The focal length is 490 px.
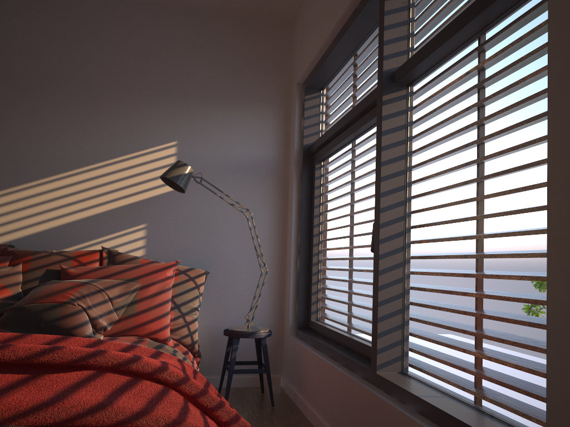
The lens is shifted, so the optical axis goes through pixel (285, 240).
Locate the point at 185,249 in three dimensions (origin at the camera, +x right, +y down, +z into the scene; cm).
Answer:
(-75, 7, 374)

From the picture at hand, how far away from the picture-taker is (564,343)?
1086 millimetres

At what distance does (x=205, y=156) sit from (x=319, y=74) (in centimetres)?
106

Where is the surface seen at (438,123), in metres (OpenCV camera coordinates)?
(0.62, -0.48, 2.01)

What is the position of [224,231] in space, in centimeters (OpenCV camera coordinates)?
(-47, -7, 381)

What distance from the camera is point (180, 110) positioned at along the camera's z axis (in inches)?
149

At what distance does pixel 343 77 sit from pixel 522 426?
7.99 ft

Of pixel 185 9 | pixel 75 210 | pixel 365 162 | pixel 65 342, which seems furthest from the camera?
pixel 185 9

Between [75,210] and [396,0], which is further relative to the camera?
[75,210]

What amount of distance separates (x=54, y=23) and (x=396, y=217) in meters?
2.98

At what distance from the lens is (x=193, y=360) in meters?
3.07

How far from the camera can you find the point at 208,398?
69.7 inches

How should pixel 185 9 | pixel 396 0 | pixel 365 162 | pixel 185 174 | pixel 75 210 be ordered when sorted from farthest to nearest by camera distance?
pixel 185 9
pixel 75 210
pixel 185 174
pixel 365 162
pixel 396 0

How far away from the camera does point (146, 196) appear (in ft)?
12.1

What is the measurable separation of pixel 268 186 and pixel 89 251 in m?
1.40

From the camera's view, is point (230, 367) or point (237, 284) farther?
point (237, 284)

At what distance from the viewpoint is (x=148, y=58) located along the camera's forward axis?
3.75 m

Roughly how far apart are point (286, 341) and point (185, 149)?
1.66 meters

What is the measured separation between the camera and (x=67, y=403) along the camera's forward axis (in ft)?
4.88

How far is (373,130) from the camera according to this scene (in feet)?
8.80

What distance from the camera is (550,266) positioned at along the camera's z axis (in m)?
1.13

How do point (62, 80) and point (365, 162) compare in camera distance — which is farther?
point (62, 80)

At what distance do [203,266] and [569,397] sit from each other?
9.76ft
